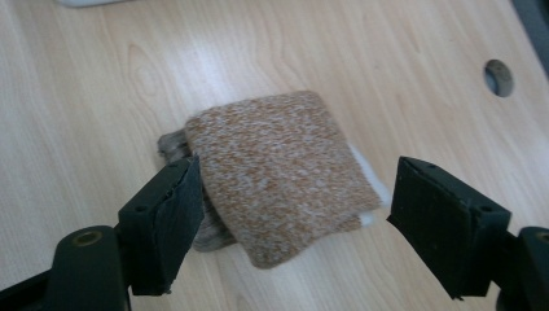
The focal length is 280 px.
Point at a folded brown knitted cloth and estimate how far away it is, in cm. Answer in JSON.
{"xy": [279, 175], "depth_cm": 16.0}
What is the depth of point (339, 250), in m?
0.244
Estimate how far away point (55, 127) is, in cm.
19.8
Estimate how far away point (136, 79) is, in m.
0.219
